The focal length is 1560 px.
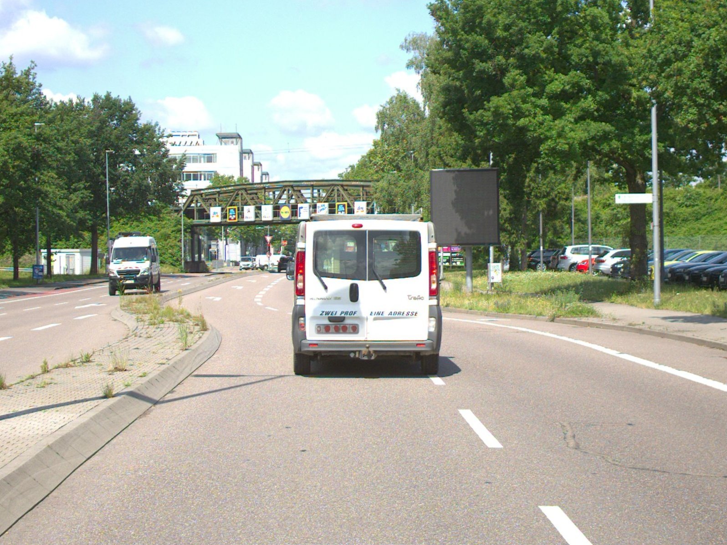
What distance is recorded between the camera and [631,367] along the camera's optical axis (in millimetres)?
21939

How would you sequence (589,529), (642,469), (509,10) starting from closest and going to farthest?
(589,529) → (642,469) → (509,10)

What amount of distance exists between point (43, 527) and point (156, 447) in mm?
3569

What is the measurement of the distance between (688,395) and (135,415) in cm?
672

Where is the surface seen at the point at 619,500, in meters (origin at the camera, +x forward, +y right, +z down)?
(9.89, 1.62, 1.43)

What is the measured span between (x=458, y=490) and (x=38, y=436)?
10.9ft

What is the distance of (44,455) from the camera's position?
34.3ft

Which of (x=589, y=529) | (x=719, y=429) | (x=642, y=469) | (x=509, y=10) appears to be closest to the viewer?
(x=589, y=529)

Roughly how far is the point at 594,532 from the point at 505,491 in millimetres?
1486

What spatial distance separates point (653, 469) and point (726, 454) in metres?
1.21

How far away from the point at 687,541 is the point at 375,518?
1.79 meters

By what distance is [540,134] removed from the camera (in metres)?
49.5

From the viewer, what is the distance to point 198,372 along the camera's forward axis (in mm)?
19578

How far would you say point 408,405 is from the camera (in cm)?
1600

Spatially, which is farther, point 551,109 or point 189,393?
point 551,109

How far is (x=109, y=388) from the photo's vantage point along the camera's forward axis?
15940 mm

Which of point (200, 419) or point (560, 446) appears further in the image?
point (200, 419)

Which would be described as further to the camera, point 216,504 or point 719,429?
point 719,429

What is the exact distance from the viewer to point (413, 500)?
32.8ft

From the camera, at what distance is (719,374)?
816 inches

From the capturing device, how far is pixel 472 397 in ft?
55.9

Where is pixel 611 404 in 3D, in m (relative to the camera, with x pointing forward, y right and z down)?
(16.37, 2.60, 1.37)

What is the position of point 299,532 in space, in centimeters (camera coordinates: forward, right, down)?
(863, -36, 143)
